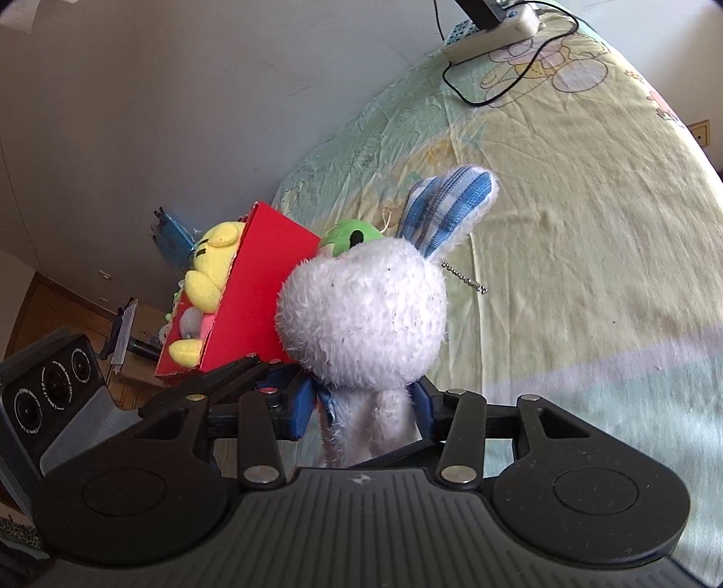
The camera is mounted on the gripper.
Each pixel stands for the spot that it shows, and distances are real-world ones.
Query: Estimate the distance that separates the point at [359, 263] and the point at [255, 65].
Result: 69.7 cm.
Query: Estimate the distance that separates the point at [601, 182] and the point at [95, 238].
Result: 183.1 cm.
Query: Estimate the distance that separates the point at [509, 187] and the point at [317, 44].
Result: 52.2 cm.
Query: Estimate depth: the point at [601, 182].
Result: 18.7 cm.
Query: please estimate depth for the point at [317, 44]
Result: 52.2 cm.
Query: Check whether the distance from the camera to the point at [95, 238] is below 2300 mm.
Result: Yes.
